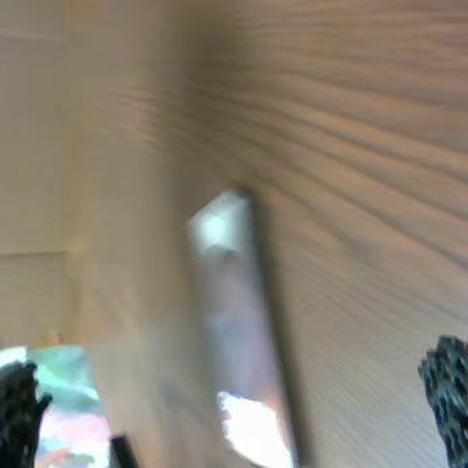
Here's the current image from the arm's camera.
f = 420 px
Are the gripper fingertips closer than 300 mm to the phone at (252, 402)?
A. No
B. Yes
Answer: B
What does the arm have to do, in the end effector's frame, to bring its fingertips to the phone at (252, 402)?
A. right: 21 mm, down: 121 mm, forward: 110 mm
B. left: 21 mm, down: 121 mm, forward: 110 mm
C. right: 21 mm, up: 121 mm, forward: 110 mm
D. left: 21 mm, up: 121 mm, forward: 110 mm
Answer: A
